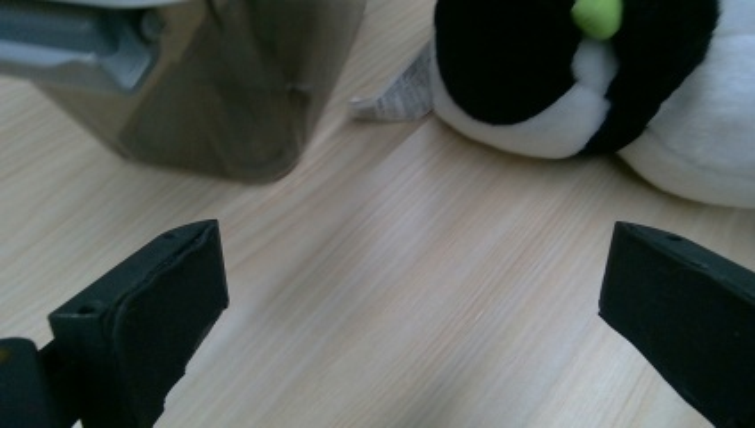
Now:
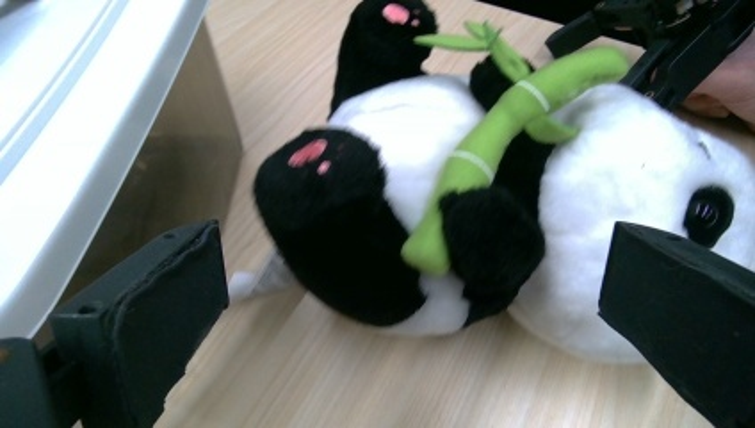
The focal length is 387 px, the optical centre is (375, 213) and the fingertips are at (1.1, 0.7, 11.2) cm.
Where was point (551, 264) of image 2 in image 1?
[708, 70]
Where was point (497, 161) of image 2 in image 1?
out of view
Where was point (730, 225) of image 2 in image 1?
out of view
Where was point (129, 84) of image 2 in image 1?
out of view
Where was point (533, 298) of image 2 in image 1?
[676, 113]
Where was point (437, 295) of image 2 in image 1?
[586, 79]
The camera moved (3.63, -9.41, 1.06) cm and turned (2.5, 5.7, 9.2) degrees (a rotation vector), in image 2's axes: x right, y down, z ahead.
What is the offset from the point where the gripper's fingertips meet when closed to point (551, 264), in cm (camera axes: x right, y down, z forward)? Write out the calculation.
In image 1: (708, 70)
Lens distortion: small
With the camera's turn undone = (708, 70) rotated by (-2.5, -5.7, -9.2) degrees = (619, 55)
Disparity in y = 55 - 264 = -209 px
Pixels from centre = 55 - 213 = -158 px
Depth = (focal length · move down - pixels from centre · move ahead) / disparity = (387 · (-9.41) - (-158) · 1.06) / (-209) = (-3641.67 - (-167.48)) / (-209) = -3474.19 / (-209) = 16.6 cm
Right of the camera = (x - centre x) · depth / focal length = (551 - 375) · 16.6 / 387 = 7.5 cm
Down from the camera = (y - centre y) · depth / focal length = (264 - 213) · 16.6 / 387 = 2.2 cm
From the fingertips = (right, down, depth) - fingertips = (7.5, 2.2, 16.6) - (1.1, 0.7, 11.2) = (6.4, 1.5, 5.4) cm
If I closed now, would that point be between the fingertips? no
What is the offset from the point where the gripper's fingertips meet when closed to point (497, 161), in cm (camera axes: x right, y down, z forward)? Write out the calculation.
In image 1: out of view, so can't triangulate
Depth by eye ≈ 15.9 cm
Right of the camera = (x - centre x) · depth / focal length = (497 - 375) · 15.9 / 387 = 5.0 cm
Down from the camera = (y - centre y) · depth / focal length = (161 - 213) · 15.9 / 387 = -2.1 cm
From the fingertips = (right, down, depth) - fingertips = (5.0, -2.1, 15.9) - (1.1, 0.7, 11.2) = (3.9, -2.8, 4.7) cm
If I closed now, would that point be between the fingertips? no
